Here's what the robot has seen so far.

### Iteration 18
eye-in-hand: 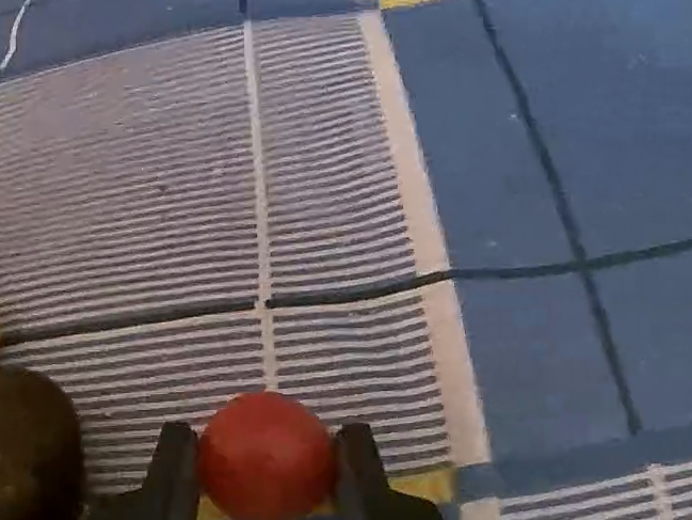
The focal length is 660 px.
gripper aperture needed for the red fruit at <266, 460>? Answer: 0.025 m

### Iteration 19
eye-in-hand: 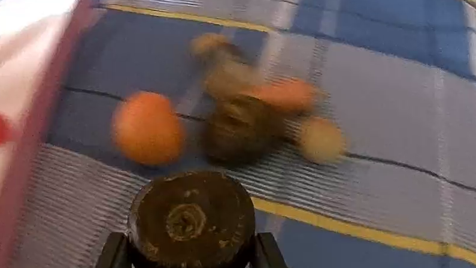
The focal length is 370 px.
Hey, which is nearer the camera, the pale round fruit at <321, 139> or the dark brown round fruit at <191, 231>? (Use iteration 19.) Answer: the dark brown round fruit
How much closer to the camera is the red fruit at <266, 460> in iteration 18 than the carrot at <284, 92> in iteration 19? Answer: 0.106 m
